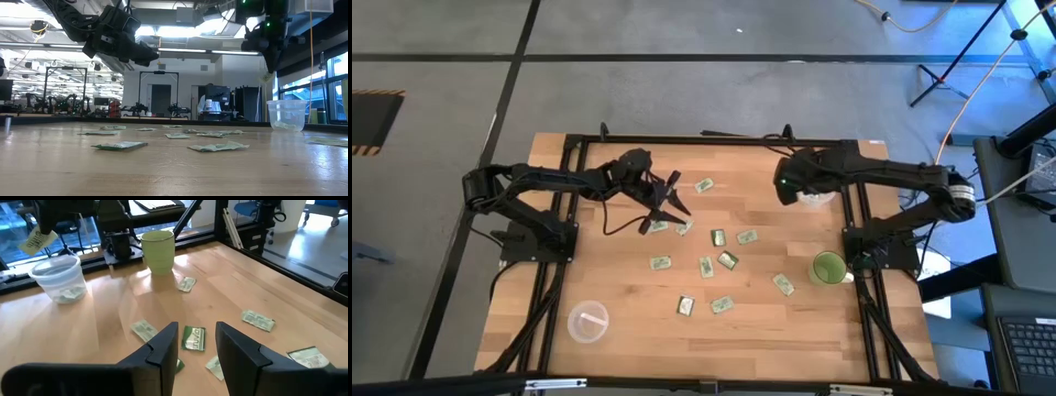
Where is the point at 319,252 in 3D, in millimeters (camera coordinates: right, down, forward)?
(2016, -659, 2445)

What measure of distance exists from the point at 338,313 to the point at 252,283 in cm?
17.4

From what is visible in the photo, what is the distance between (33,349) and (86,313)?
11.3 centimetres

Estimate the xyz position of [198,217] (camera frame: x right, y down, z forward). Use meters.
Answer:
(0.377, -1.359, 2.915)

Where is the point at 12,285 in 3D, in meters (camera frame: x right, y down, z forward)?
(-0.445, -0.038, 0.476)

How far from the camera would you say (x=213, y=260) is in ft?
1.826

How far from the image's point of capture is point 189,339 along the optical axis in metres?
0.316

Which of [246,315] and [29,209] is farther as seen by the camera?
[29,209]

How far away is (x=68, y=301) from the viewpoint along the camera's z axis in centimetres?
42.0

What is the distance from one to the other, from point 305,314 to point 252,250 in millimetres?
496

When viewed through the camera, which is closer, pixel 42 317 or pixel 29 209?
pixel 42 317

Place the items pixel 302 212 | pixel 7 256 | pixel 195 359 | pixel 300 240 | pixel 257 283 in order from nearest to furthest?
1. pixel 195 359
2. pixel 257 283
3. pixel 7 256
4. pixel 300 240
5. pixel 302 212

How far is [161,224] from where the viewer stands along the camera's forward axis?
85.0 cm

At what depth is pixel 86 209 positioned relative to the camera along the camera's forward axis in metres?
0.254

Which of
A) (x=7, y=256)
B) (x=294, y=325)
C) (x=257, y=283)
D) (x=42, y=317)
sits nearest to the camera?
(x=294, y=325)

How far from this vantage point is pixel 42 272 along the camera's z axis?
0.395 metres

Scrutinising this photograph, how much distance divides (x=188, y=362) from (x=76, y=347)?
0.664 feet

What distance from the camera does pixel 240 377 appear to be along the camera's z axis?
2.76 inches

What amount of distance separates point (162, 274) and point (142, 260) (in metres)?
0.127

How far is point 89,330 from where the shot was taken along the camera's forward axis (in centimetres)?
34.9

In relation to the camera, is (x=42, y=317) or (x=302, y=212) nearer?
(x=42, y=317)

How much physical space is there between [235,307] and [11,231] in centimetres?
320.4

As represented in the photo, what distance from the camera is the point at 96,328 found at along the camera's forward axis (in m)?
0.353
